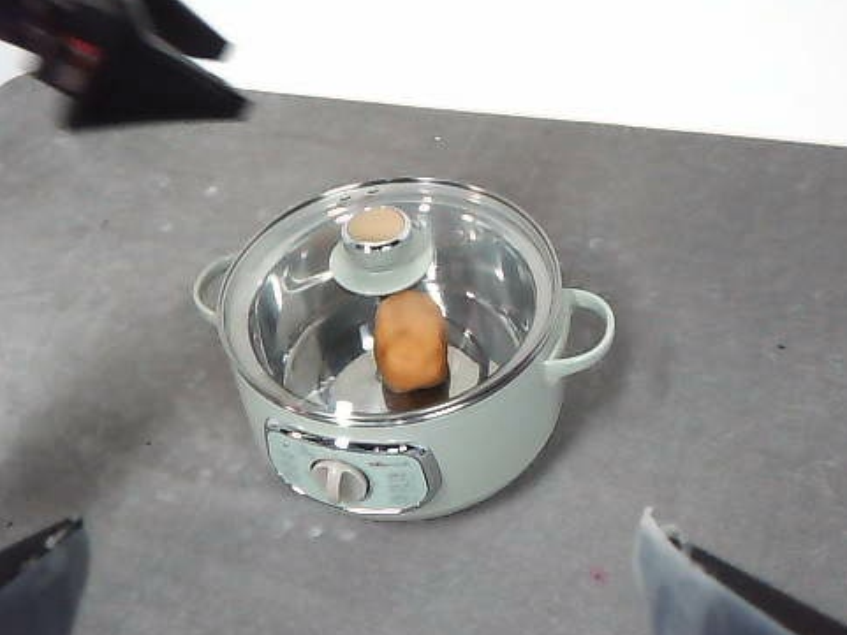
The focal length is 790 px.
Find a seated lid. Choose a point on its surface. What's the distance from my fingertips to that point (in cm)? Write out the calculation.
Where the fingertips would meet: pixel (377, 539), depth ≈ 13.4 cm
Seated lid: pixel (395, 303), depth ≈ 56.6 cm
Forward = object depth - fingertip depth = 56.6 - 13.4 = 43.2 cm
Right of the fingertips ≈ 1.2 cm
Down from the fingertips ≈ -8.5 cm
Straight-line distance = √(forward² + right² + down²) = √(43.2² + 1.2² + (-8.5)²) = 44.0 cm
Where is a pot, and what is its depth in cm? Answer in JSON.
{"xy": [400, 428], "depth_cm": 48.3}
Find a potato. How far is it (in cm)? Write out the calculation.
Position in the image: (412, 340)
Opposite edges: (374, 342), (446, 342)
Span in the image = 446 - 374 = 72 px
Physical span ≈ 5.2 cm
Distance from the camera = focal length · physical span / span in the image = 790 · 5.2 / 72 = 57.1 cm
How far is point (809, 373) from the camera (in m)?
0.618
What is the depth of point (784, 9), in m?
0.714
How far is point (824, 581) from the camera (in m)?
0.517
